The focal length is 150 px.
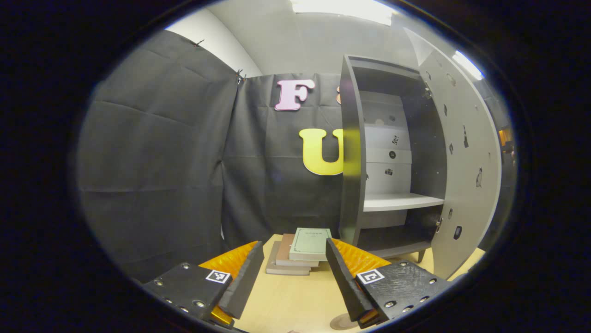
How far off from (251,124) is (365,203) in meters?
0.905

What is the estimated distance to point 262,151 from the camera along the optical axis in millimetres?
935

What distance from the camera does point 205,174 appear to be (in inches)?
31.13

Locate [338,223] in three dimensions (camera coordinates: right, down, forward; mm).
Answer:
(265, 380, 820)

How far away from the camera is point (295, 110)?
0.965m

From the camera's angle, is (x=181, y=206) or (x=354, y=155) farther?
(x=181, y=206)

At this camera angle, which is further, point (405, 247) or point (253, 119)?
point (253, 119)

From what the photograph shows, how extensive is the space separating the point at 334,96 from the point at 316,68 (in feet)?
6.399

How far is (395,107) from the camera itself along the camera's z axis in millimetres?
646

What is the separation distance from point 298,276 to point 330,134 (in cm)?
89.4

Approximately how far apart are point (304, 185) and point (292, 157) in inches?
8.27

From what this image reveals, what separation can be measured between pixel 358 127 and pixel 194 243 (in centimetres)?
101.9

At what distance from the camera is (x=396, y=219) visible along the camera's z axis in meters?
0.592

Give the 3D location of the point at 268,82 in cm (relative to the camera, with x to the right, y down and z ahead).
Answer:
(-21.4, -80.9, 100.9)

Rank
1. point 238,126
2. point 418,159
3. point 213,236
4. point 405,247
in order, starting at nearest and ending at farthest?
point 405,247
point 418,159
point 213,236
point 238,126

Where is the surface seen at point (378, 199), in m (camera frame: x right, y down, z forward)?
(0.320, 0.131, 0.488)

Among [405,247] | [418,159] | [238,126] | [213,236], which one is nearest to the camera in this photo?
[405,247]

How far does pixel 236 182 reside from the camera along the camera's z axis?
36.67 inches

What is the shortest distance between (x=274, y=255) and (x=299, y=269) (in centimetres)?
15.3

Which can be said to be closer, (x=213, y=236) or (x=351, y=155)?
(x=351, y=155)

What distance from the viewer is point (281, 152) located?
0.923m

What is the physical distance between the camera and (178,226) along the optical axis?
53.5 cm

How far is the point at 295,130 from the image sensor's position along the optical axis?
36.89 inches
